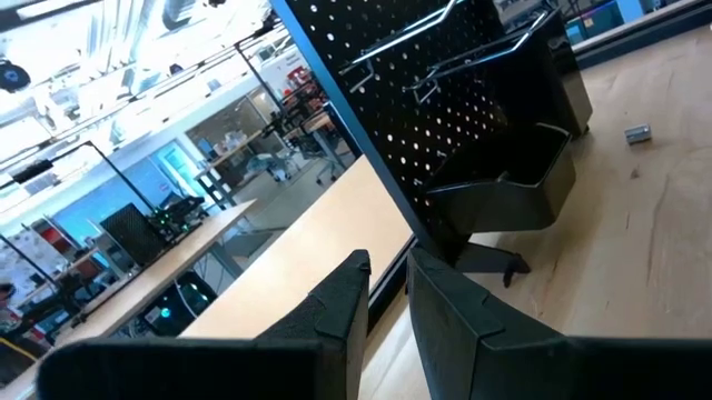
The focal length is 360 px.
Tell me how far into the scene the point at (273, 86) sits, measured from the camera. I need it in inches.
190.0in
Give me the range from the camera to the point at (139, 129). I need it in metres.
4.434m
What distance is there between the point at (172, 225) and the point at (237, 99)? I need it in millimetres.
2624mm
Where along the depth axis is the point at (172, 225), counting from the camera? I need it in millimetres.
2919mm
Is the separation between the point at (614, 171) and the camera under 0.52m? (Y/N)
Y
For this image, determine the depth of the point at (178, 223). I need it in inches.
116.6in
